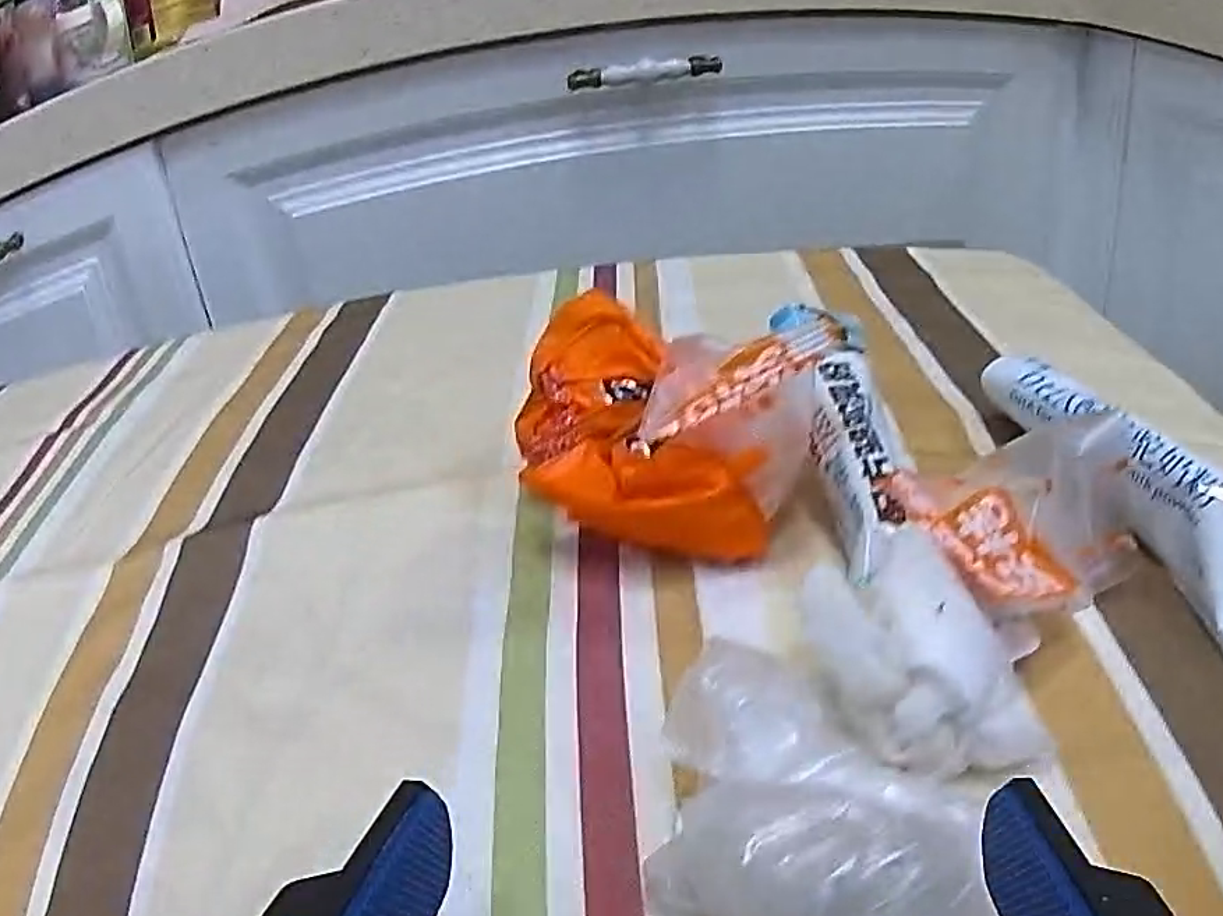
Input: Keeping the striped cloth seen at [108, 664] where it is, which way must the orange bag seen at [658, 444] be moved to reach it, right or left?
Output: left
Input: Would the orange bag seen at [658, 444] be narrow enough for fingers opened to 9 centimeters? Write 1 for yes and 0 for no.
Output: 1
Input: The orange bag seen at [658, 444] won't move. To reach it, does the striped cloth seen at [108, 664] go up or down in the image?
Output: up
